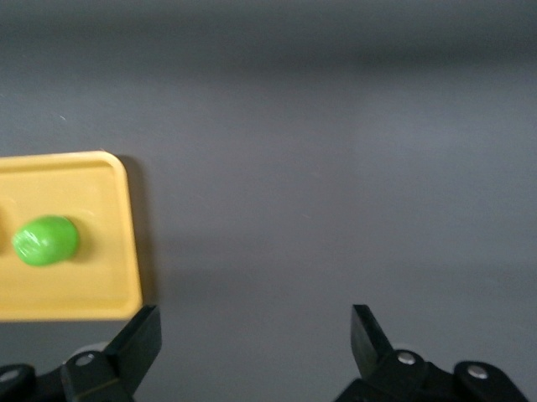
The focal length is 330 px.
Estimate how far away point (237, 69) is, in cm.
47.5
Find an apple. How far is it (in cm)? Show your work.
Location: (44, 240)
Edge pixels: (39, 218), (53, 263)
Span in pixels = √((53 − 39)² + (263 − 218)²) = 47 px
Actual span ≈ 7.1 cm
Depth = focal length × actual span ÷ span in pixels = 330 × 7.1 ÷ 47 = 49.9 cm
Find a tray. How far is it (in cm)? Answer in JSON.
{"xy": [126, 284], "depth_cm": 53.6}
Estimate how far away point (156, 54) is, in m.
0.482
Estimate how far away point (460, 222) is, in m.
0.477
